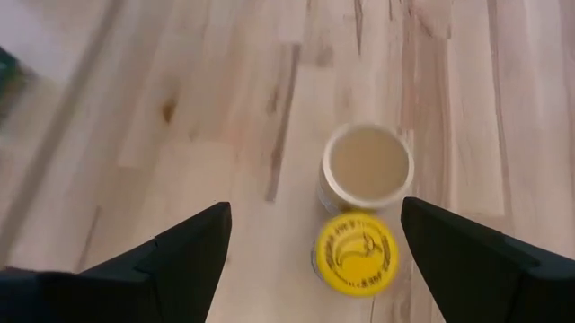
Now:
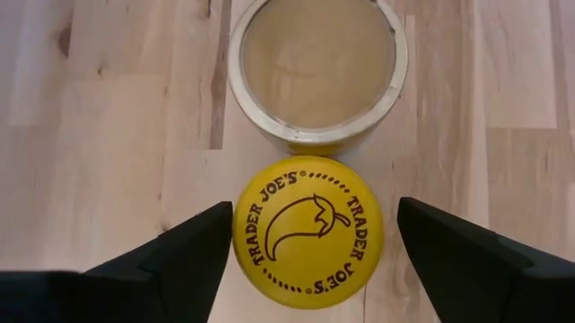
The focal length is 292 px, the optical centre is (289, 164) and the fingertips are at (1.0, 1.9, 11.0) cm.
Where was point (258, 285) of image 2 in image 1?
[328, 280]
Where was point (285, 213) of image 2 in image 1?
[347, 241]
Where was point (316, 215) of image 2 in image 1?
[364, 244]
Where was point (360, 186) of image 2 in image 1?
[388, 232]
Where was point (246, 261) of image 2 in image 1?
[324, 265]
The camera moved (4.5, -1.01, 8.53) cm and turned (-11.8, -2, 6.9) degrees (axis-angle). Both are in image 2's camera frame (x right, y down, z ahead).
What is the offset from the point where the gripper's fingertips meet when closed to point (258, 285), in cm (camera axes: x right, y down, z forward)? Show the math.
Same point in image 1: (328, 280)
Lens distortion: small
Without the rotation = (328, 280) rotated by (11.8, 2, -6.9) degrees = (345, 210)
Parallax in x = 345 - 258 = 87 px
Pixels from centre = 345 - 289 = 56 px
Depth = (focal length × move right - pixels from centre × move ahead) / parallax = (292 × 4.5 - 56 × 8.53) / 87 = (1314 - 477.68) / 87 = 836.32 / 87 = 9.6 cm
Right of the camera = (x - centre x) × depth / focal length = (258 - 289) × 9.6 / 292 = -1.0 cm
Down from the camera = (y - centre y) × depth / focal length = (285 - 164) × 9.6 / 292 = 4.0 cm
From the fingertips = (right, down, depth) - fingertips = (-1.0, 4.0, 9.6) - (1.0, 1.9, 11.0) = (-2.0, 2.1, -1.4) cm
Would closing now pinch that exact spot? maybe
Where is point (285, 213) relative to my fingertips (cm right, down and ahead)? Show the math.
Same point in image 1: (347, 241)
Lens distortion: small
Without the rotation = (347, 241) rotated by (11.8, 2, -6.9) degrees = (361, 172)
Parallax in x = 361 - 285 = 76 px
Pixels from centre = 361 - 289 = 72 px
Depth = (focal length × move right - pixels from centre × move ahead) / parallax = (292 × 4.5 - 72 × 8.53) / 76 = (1314 - 614.16) / 76 = 699.84 / 76 = 9.2 cm
Right of the camera = (x - centre x) × depth / focal length = (285 - 289) × 9.2 / 292 = -0.1 cm
Down from the camera = (y - centre y) × depth / focal length = (213 - 164) × 9.2 / 292 = 1.5 cm
From the fingertips = (right, down, depth) - fingertips = (-0.1, 1.5, 9.2) - (1.0, 1.9, 11.0) = (-1.1, -0.4, -1.8) cm
Would closing now pinch that exact spot? yes
